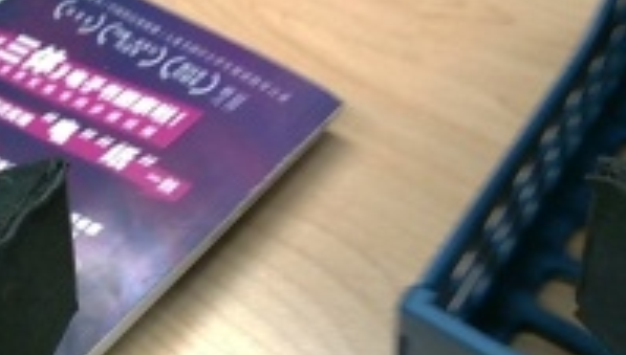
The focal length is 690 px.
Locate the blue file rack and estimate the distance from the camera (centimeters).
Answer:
(545, 284), 24.1 centimeters

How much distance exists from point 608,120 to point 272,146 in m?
0.136

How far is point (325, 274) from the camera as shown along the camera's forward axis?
26.1 centimetres

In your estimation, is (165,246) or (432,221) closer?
(165,246)

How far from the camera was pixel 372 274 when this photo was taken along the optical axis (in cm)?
25.9

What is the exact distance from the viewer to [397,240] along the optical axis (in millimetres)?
268

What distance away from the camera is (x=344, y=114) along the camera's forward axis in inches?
12.21

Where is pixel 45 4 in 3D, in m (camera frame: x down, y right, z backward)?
(-0.086, -0.133, -0.327)

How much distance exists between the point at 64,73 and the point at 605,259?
25.8 cm

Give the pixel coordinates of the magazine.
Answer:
(11, 152)

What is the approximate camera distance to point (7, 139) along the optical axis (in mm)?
275

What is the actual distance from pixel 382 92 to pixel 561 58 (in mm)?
84

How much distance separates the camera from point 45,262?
0.084 metres

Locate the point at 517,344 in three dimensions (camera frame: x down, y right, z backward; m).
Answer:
(0.054, 0.066, -0.230)

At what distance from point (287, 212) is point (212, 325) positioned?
0.185 ft

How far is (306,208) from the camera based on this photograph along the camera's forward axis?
11.04 inches

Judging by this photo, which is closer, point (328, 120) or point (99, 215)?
point (99, 215)

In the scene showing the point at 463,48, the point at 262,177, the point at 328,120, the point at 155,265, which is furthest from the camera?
the point at 463,48

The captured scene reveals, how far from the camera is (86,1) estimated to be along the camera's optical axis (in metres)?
0.327
